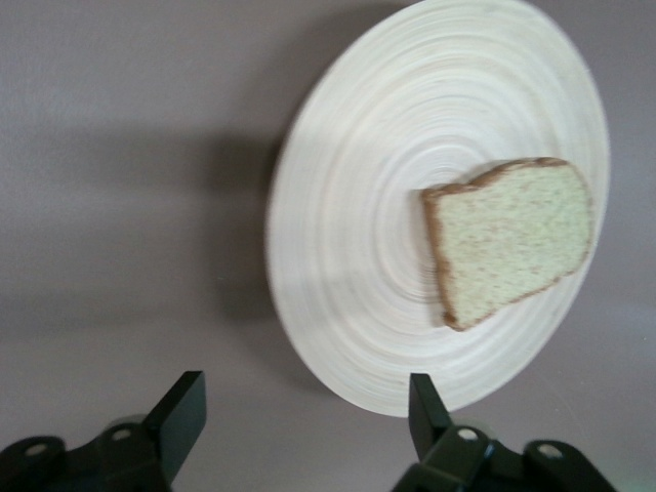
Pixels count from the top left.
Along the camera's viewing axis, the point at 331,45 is 0.26 meters out.
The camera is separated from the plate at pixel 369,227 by 0.28 meters.
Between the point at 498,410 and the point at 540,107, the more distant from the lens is the point at 498,410.
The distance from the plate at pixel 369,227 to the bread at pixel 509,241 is 0.12 meters.
